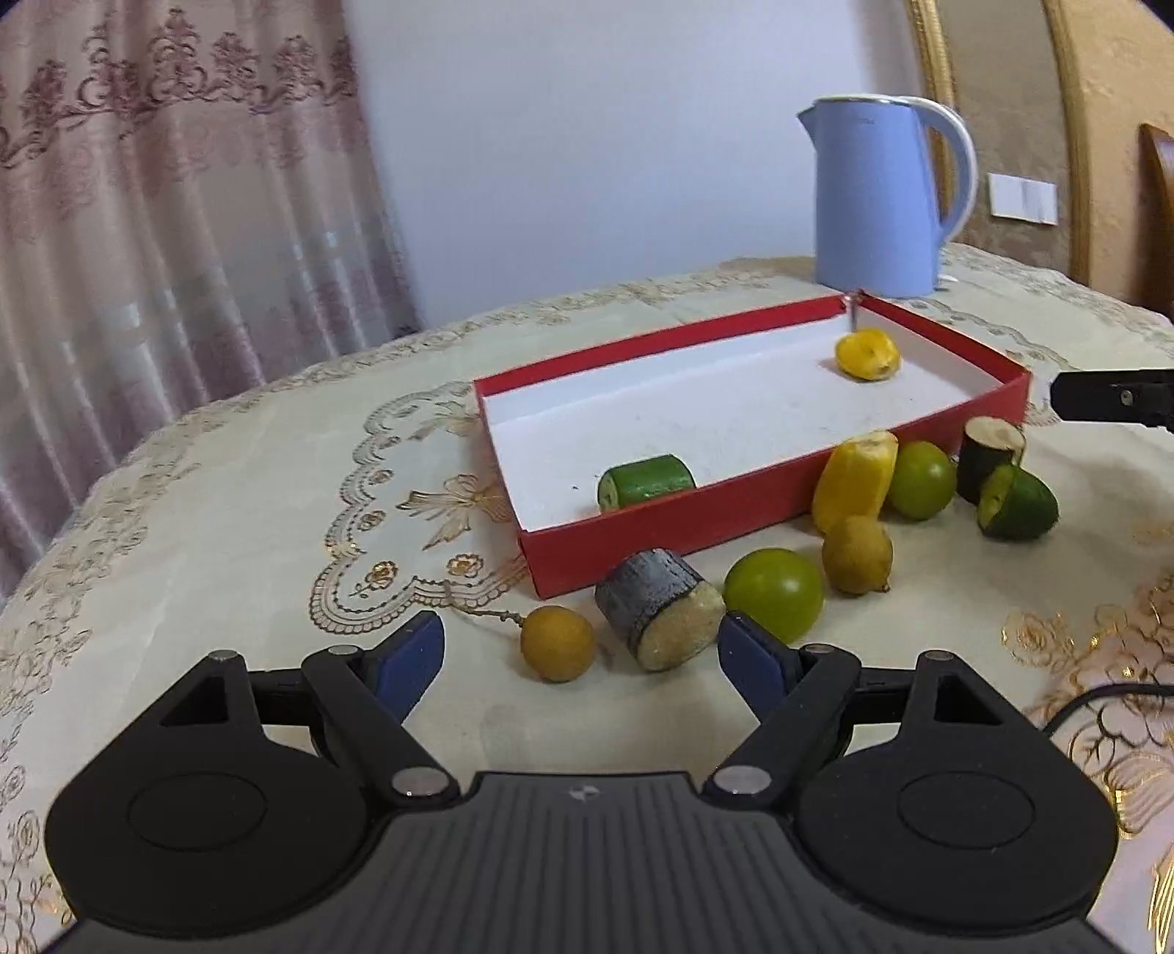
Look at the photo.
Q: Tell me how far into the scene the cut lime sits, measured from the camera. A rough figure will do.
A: 18 centimetres
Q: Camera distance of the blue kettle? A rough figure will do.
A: 46 centimetres
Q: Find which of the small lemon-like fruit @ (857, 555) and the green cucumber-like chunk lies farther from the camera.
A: the green cucumber-like chunk
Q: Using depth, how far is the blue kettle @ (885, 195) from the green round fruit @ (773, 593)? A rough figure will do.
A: 52 centimetres
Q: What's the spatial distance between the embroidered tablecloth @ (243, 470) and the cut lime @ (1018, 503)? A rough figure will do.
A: 52 centimetres
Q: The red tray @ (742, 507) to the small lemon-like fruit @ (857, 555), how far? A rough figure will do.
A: 5 centimetres
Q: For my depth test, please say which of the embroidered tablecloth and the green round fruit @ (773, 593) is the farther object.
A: the embroidered tablecloth
